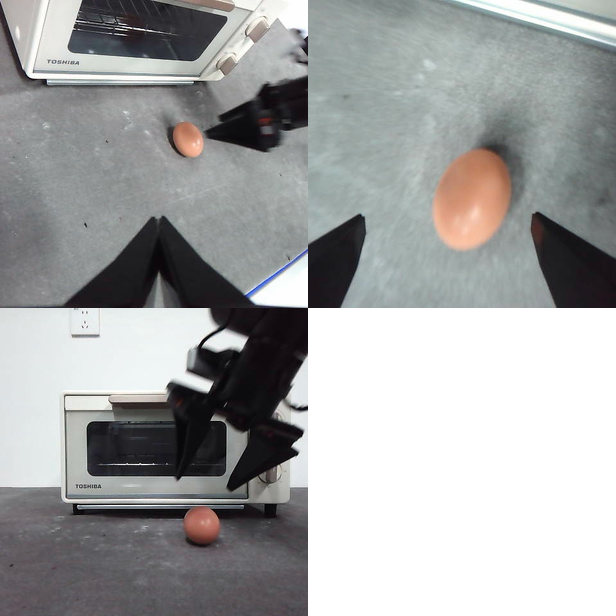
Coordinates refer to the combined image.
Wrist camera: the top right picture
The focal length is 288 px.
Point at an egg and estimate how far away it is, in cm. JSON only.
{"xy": [473, 199], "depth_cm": 15.7}
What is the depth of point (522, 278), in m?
0.18
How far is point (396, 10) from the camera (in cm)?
22.7
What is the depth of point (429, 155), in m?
0.20
